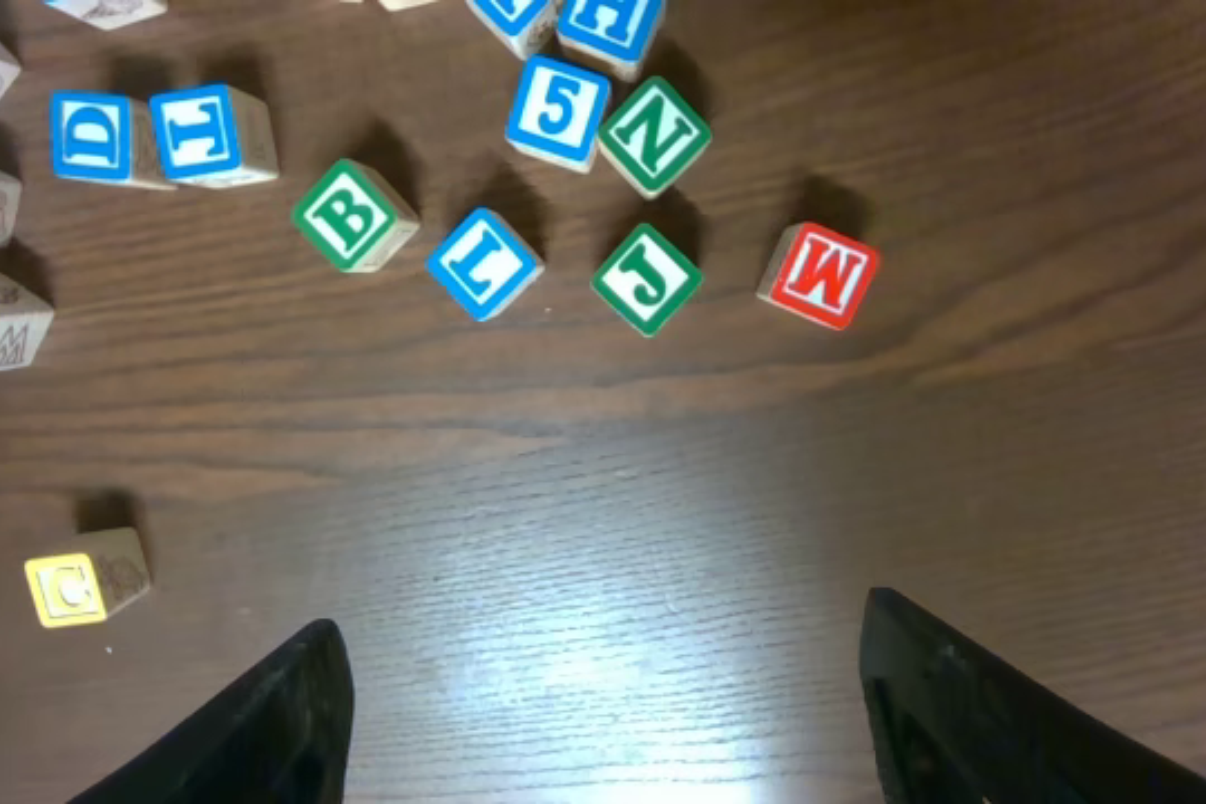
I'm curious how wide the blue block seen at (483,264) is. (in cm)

3.1cm or so.

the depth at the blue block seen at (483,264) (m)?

Close to 0.262m.

